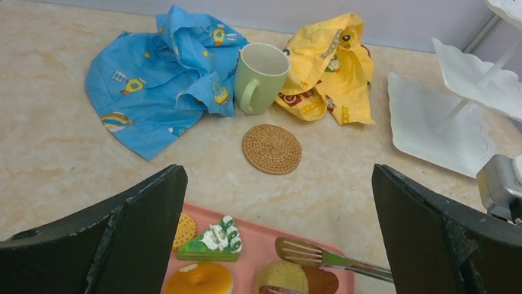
If someone looked at this image through the back of the sheet, on which side of the green cake slice near <214, 246> would they see the brown heart biscuit near <323, 279>, left or right?
left
To avoid crossing, the arm entering from the image's right edge should take which object, the brown heart biscuit near <323, 279> or the green cake slice near <214, 246>?
the brown heart biscuit
